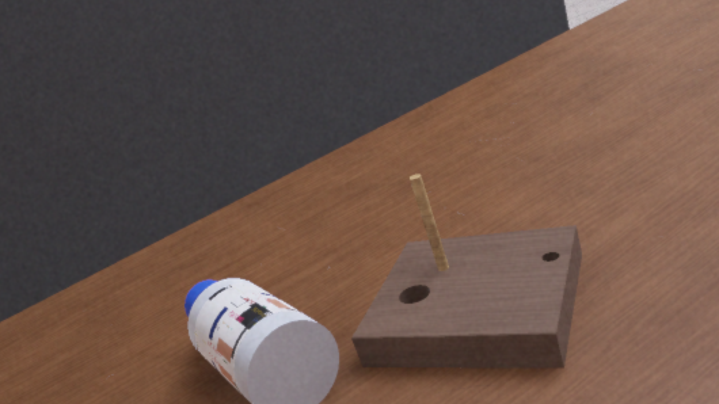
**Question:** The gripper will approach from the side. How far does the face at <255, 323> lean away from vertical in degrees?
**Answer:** 82°

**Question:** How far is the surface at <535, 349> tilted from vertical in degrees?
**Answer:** 0°

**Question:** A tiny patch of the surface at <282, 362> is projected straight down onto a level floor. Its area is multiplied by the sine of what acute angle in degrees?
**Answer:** 0°

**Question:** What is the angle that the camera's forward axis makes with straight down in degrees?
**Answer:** 69°

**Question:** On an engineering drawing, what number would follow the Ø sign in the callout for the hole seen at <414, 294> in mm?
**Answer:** 18 millimeters

